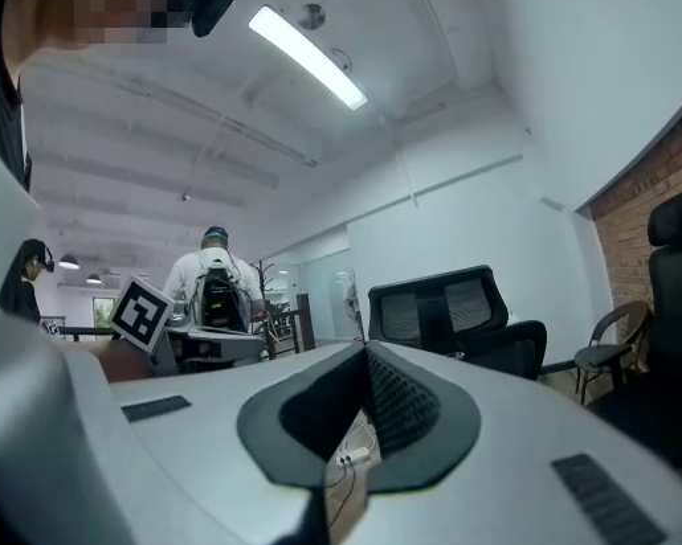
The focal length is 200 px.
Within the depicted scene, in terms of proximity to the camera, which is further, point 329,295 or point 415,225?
point 329,295

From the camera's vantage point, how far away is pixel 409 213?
7.074ft

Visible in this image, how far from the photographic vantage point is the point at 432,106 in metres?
1.782

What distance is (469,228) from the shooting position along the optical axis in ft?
5.670

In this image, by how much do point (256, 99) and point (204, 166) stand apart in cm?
169.9

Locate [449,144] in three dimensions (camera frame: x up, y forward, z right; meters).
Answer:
(1.421, 1.750, 1.202)

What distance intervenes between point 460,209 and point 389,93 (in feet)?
5.356

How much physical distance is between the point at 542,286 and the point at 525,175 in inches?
43.01

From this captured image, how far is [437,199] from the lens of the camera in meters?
1.926

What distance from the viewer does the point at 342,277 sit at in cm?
526.1

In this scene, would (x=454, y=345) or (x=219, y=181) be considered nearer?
(x=454, y=345)

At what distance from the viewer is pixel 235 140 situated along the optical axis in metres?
2.629

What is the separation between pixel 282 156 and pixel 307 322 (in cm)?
297.0

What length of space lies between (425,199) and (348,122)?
62.84 inches

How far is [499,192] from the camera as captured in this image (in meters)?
1.494

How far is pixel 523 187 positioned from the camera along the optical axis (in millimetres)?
1332

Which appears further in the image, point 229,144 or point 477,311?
point 229,144

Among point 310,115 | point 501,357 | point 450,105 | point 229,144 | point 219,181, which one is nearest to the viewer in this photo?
point 501,357

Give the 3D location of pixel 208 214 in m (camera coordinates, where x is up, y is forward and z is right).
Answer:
(1.427, 4.777, -3.575)

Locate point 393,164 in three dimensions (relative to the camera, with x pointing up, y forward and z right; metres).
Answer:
(1.361, 2.228, 0.653)

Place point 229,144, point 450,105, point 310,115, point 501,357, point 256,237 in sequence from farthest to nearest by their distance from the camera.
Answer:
point 256,237 > point 229,144 > point 310,115 > point 450,105 > point 501,357

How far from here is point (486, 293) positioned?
38.5 cm

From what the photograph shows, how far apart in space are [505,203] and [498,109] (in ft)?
3.676
